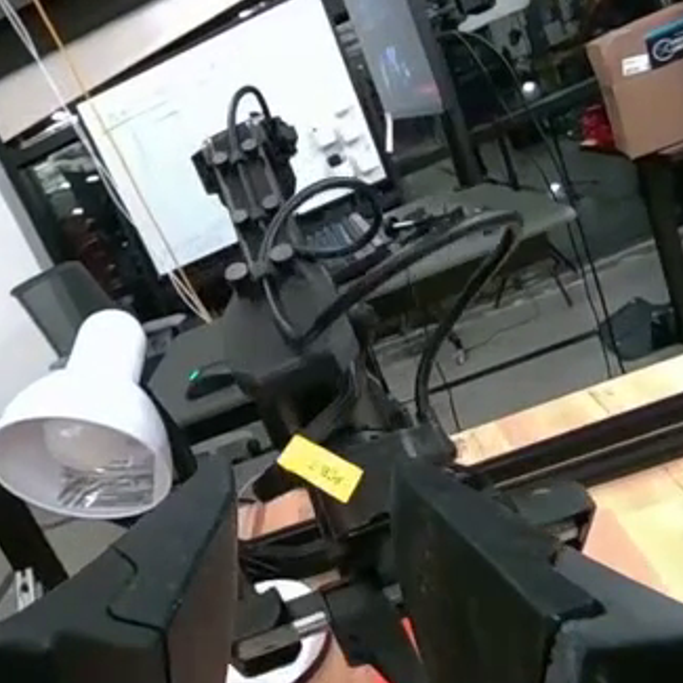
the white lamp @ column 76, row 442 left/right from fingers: 14.4 cm left
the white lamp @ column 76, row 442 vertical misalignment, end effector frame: 16.6 cm down
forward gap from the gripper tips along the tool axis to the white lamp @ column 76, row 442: 34.4 cm
